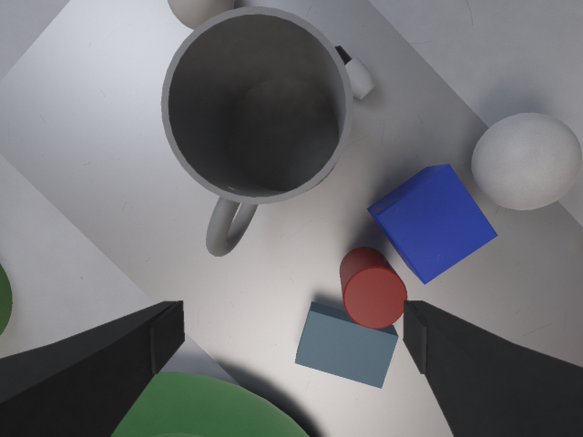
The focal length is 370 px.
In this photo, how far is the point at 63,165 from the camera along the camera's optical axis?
10.66 inches

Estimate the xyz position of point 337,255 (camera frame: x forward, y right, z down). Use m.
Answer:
(0.258, 0.032, 0.026)

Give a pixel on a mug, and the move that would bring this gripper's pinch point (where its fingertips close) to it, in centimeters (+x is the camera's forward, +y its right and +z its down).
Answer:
(255, 113), offset (10.1, -2.4, -11.0)

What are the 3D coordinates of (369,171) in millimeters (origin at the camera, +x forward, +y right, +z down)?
(251, 53, -32)

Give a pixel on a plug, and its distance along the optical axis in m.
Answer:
(357,74), 0.227 m

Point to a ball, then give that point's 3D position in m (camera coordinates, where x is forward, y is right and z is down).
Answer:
[526,161], at (0.189, 0.124, -0.030)

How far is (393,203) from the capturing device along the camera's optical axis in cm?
20.4

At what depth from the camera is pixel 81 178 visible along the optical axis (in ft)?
0.887

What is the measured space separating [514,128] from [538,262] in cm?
10.5

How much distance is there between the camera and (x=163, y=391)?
267mm

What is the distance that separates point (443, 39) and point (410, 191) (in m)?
0.113

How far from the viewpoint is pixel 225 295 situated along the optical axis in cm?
26.9

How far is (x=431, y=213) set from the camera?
202 mm

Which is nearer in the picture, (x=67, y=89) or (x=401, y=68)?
(x=401, y=68)

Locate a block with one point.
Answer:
(432, 221)

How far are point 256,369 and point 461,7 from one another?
0.282 meters

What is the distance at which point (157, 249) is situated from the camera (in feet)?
0.887

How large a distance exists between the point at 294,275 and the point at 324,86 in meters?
0.127

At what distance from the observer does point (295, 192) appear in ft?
0.517

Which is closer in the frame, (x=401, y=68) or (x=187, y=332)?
(x=401, y=68)

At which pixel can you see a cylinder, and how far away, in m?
[371, 289], 0.197 m
